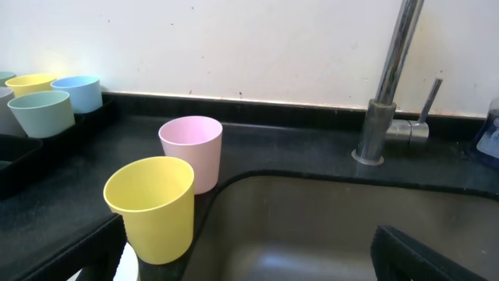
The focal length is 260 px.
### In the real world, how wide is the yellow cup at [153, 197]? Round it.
~3 inches

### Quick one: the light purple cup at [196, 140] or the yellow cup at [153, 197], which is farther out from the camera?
the light purple cup

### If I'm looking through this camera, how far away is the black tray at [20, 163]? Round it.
~13 inches

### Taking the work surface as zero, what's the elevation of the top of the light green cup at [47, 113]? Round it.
~4 inches

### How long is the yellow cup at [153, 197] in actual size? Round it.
~4 inches

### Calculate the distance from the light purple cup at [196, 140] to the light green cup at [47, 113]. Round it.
~9 inches

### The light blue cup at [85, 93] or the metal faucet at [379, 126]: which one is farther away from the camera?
the light blue cup

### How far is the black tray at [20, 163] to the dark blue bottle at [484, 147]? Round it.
~27 inches

